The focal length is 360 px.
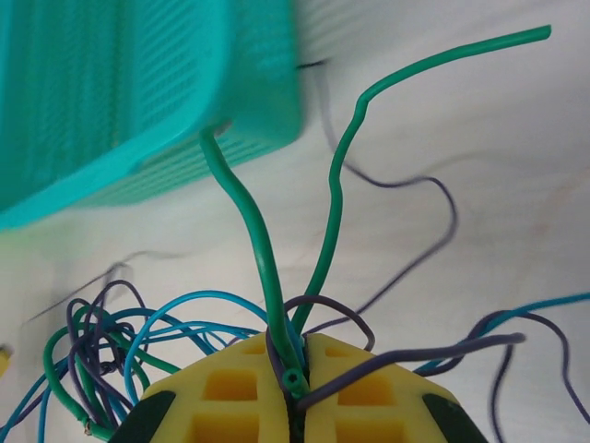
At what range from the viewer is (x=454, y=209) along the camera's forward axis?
0.172 meters

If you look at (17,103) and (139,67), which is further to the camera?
(139,67)

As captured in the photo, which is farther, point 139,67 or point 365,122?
point 139,67

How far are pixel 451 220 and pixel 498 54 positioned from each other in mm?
81

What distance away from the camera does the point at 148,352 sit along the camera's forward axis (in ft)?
1.004

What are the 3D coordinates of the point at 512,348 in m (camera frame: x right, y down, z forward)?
(0.091, 0.053, 0.150)

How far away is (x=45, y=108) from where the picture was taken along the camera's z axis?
31.5 centimetres

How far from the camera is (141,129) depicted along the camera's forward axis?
0.347 m

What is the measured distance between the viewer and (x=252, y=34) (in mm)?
180

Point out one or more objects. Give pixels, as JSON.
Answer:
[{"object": "dark purple strand", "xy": [406, 354]}, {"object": "green cable", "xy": [253, 222]}]

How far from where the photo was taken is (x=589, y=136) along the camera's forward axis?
0.472 ft

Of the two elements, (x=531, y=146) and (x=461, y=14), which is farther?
(x=461, y=14)

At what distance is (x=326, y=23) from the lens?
9.26 inches

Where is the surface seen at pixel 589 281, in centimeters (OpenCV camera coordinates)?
(11.4, 2.3, 13.8)

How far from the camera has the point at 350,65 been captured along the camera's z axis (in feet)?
0.718

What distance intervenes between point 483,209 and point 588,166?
41 mm

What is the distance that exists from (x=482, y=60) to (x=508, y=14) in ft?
0.074

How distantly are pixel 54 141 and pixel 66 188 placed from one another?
0.538 feet
